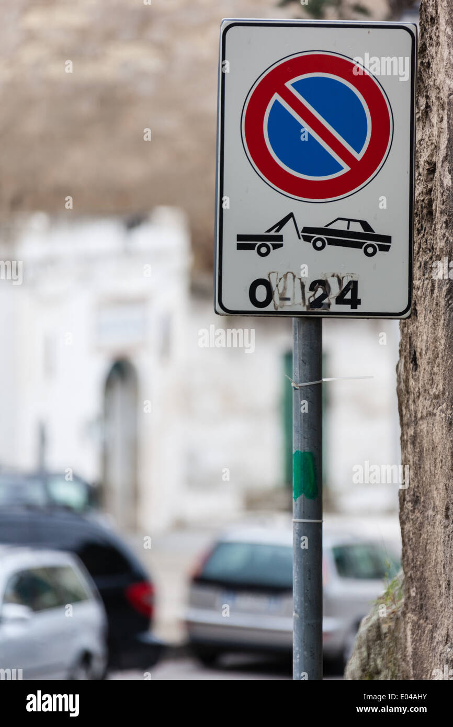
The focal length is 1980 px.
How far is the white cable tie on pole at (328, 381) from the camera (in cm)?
524.2
